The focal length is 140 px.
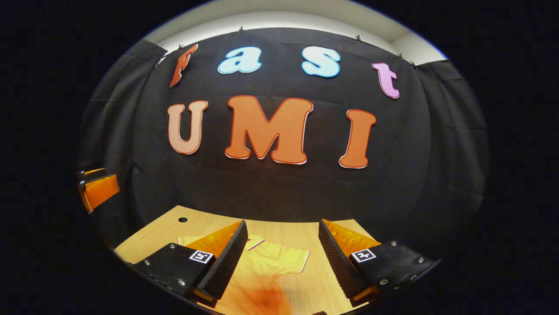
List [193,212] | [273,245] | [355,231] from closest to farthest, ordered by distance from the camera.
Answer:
1. [273,245]
2. [355,231]
3. [193,212]

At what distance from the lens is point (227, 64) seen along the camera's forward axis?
51.1 centimetres

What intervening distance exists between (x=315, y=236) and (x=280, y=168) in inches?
15.93

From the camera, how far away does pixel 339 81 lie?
0.508 metres

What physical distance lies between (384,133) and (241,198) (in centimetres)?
82.9

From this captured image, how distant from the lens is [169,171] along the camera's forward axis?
614mm

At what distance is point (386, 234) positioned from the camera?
2.234 feet

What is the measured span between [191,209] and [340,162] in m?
0.898

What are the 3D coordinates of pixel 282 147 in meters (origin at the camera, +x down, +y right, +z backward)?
(-0.064, 0.010, -0.591)

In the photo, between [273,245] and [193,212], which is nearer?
[273,245]

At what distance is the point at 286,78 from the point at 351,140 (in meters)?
0.427

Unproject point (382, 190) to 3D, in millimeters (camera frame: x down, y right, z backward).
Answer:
(198, 593, -644)

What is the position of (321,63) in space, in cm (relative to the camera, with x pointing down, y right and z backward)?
(-52.1, 19.4, -48.8)

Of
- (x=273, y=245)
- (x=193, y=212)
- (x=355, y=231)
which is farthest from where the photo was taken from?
(x=193, y=212)

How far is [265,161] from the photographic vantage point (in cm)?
61.3

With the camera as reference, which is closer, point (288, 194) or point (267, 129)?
point (267, 129)

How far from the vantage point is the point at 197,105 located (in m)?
0.553

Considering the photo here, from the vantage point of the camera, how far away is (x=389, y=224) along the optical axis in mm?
680

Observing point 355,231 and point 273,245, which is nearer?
point 273,245

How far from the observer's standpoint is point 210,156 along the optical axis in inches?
24.24

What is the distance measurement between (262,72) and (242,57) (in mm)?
171

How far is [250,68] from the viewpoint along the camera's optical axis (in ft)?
1.685

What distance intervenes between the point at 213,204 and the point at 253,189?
0.895ft
